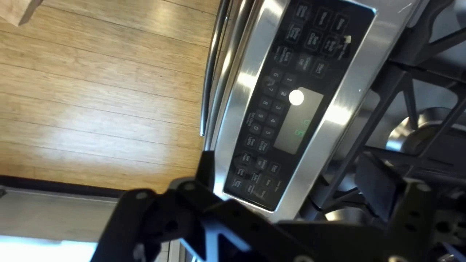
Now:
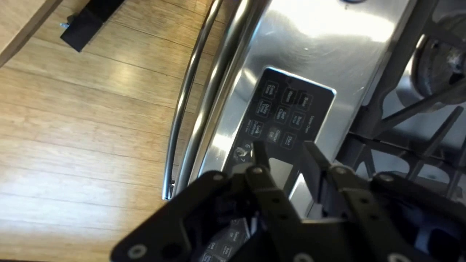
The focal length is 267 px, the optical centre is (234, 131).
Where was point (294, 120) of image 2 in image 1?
[326, 46]
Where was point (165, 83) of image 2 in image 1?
[201, 21]
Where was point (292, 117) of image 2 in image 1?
[325, 42]
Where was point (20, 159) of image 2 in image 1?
[75, 98]
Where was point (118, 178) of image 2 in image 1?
[161, 117]
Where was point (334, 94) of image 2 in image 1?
[374, 14]
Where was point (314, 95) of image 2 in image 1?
[350, 15]
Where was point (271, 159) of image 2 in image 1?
[299, 89]
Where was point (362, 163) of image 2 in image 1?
[401, 93]
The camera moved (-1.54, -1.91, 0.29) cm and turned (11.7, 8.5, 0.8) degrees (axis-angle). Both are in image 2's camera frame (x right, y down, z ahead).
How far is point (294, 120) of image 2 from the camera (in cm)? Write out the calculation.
Match in image 1: (326, 46)
Lens distortion: small
With the camera's turn undone = (326, 46) rotated by (-11.7, -8.5, -0.8) degrees = (280, 104)
Shift in y = 104 − 120 = -16 px
Pixels from centre = 104 − 131 = -27 px
Depth = (focal length × move down − pixels from centre × move ahead) / shift = (267 × (-1.91) − (-27) × 0.29) / (-16) = (-509.97 − (-7.83)) / (-16) = -502.14 / (-16) = 31.4 cm
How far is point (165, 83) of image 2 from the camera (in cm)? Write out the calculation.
Match in image 1: (201, 21)
Lens distortion: small
With the camera's turn undone = (201, 21) rotated by (-11.7, -8.5, -0.8) degrees = (162, 79)
Shift in y = 79 − 83 = -4 px, too small to triangulate
Depth ≈ 114.5 cm
